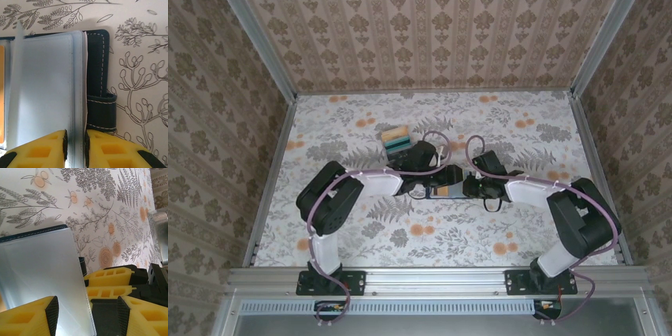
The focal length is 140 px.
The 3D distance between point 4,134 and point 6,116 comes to 1.7 cm.
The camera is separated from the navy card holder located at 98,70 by 8.8 cm.
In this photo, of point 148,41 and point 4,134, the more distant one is point 4,134.
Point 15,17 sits 11.6 cm from the camera.
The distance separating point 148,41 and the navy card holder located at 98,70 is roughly 3.5 cm.
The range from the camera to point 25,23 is 11.3 cm.
